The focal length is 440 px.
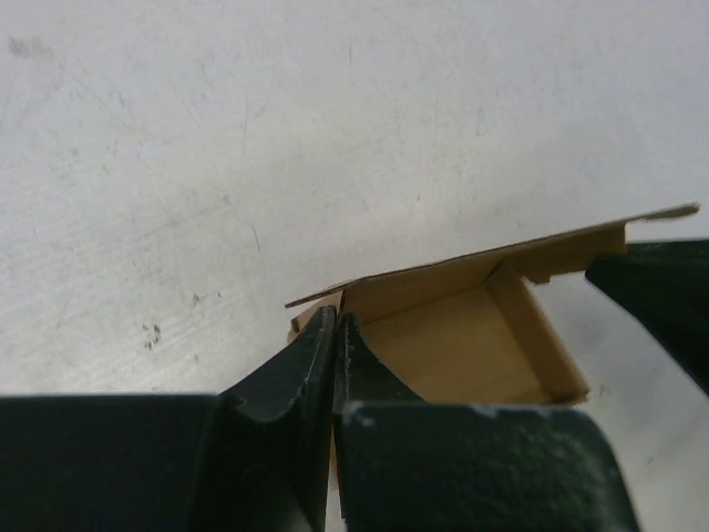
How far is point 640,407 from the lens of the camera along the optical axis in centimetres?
27.0

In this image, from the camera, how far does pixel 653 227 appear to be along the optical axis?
0.315 meters

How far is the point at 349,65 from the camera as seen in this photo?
28.4cm

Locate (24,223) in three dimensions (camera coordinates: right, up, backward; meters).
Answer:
(-0.158, 0.023, -0.208)

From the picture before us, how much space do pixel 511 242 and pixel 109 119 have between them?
246 millimetres

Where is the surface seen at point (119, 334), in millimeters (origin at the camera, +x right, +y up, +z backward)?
(-111, -30, -205)

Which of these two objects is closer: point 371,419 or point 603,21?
point 371,419

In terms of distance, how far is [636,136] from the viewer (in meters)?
0.338

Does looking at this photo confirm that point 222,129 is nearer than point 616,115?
Yes

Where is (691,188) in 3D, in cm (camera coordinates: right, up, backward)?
(26.6, 6.4, -33.7)

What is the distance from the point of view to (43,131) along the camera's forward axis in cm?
22.2

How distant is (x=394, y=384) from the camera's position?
8.5 cm

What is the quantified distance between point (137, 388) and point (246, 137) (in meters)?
0.146

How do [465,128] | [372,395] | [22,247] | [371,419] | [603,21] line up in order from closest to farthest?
[371,419] → [372,395] → [22,247] → [465,128] → [603,21]

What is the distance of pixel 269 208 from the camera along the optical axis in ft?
0.797

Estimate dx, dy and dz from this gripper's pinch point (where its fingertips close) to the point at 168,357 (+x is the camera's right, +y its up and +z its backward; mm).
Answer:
(-83, -24, -59)

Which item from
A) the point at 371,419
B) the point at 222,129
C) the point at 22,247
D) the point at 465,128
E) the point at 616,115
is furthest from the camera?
the point at 616,115

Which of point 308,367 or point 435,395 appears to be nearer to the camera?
point 308,367

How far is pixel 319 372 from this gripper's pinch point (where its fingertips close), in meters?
0.059

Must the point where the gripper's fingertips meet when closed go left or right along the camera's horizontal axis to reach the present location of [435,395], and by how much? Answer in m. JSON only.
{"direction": "right", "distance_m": 0.052}

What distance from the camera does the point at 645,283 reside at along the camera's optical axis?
165 mm

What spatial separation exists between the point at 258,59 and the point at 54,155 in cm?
12.7

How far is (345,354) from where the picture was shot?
102 millimetres

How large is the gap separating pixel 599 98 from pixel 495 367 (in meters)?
0.237

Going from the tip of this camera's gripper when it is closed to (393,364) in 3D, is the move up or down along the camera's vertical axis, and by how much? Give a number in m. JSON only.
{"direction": "down", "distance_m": 0.034}

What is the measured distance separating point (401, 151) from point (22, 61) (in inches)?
8.44

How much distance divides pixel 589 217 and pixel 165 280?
0.906 feet
